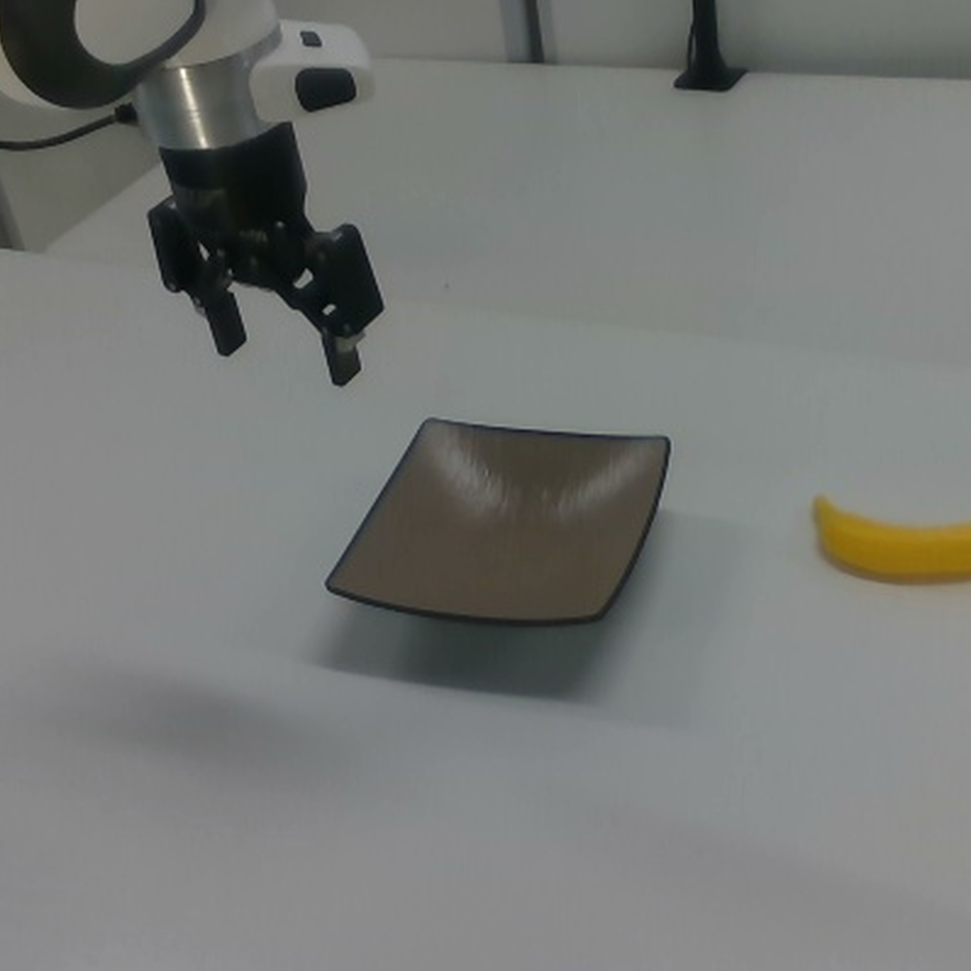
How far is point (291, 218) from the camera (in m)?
0.836
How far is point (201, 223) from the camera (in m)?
0.825
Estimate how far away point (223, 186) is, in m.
0.807
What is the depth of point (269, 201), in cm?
82.1
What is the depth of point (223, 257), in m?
0.863
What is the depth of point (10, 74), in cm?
67.5
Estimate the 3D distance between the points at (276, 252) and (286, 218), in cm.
2.4
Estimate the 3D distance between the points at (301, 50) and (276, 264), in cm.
12.9
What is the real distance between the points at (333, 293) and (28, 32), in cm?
23.9
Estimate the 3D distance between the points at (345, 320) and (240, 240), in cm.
7.8
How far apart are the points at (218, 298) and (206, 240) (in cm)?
5.5
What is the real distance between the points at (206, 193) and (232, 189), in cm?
1.5
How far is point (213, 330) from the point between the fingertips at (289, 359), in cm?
5.1
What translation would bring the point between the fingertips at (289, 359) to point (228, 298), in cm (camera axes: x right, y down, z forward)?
-3.9, -3.8, 0.5
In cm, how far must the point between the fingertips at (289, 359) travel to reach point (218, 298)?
5.8
